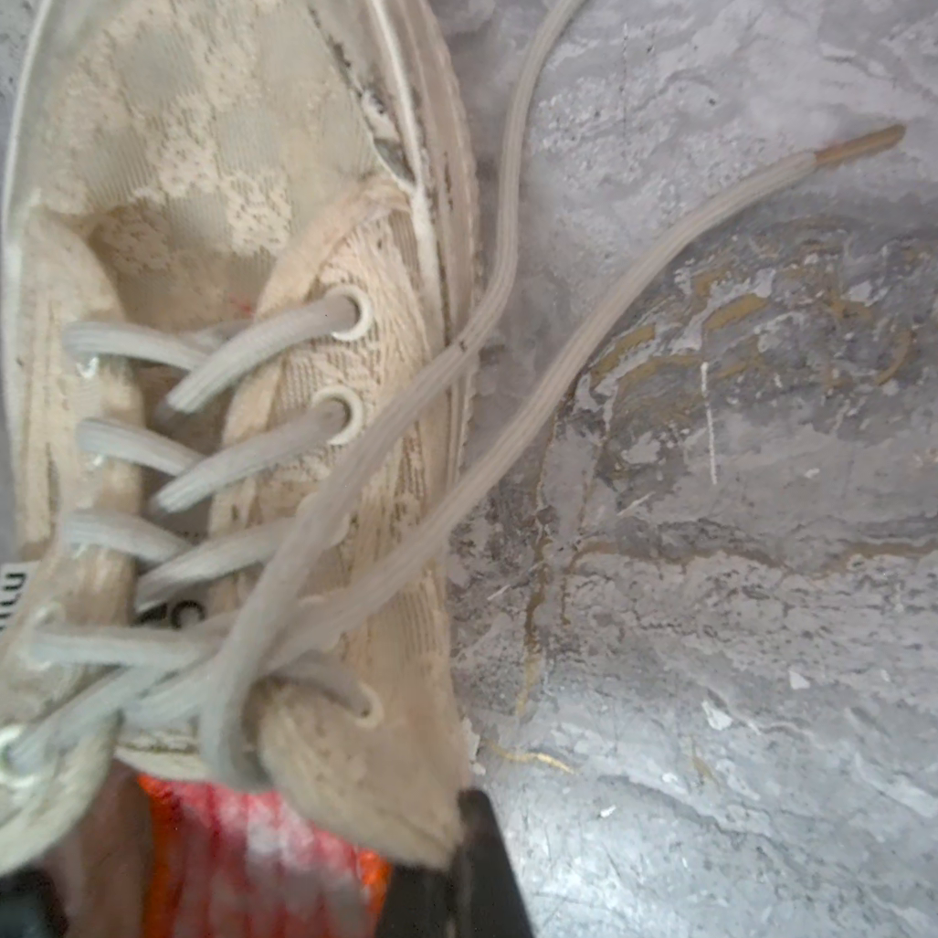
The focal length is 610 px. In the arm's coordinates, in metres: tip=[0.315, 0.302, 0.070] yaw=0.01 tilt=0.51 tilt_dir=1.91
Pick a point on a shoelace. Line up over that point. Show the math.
Shoelace: at (194, 669)
Spot straight below the gripper: (501, 705)
Error right in the image: about -0.035 m
Error up in the image: about 0.025 m
Image right, in the arm's axes = (cos(yaw), sin(yaw)) = (cos(0.01), sin(0.01)) = (1.000, 0.010)
Image up, in the arm's axes = (-sin(yaw), cos(yaw)) = (-0.010, 1.000)
Move = error right * image right + error up * image up = -0.035 * (1.000, 0.010) + 0.025 * (-0.010, 1.000) = (-0.035, 0.025) m
New position = tip + move = (0.315, 0.302) + (-0.035, 0.025) = (0.280, 0.327) m
Length of the move = sqrt((-0.035)^2 + 0.025^2) = 0.043 m
Lined up before the move (within 0.02 m)? 0.043 >= 0.02, so no
